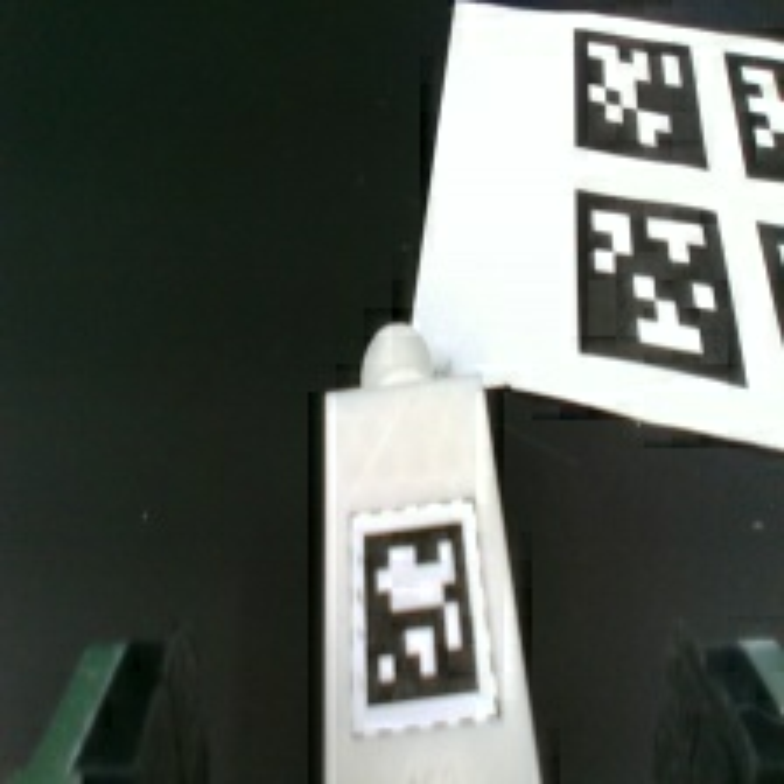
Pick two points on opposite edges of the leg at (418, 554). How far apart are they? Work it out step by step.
Physical span: about 3.5 cm
Edges: (323, 554), (509, 554)
Span in the image = 509 - 323 = 186 px
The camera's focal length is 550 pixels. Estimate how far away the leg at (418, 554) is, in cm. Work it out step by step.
Depth = focal length * physical span / span in the image = 550 * 3.5 / 186 = 10.3 cm
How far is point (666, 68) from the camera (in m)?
0.23
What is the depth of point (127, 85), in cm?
23.4
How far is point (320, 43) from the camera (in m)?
0.24
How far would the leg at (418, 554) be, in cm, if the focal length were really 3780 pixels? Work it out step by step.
Depth = focal length * physical span / span in the image = 3780 * 3.5 / 186 = 71.1 cm
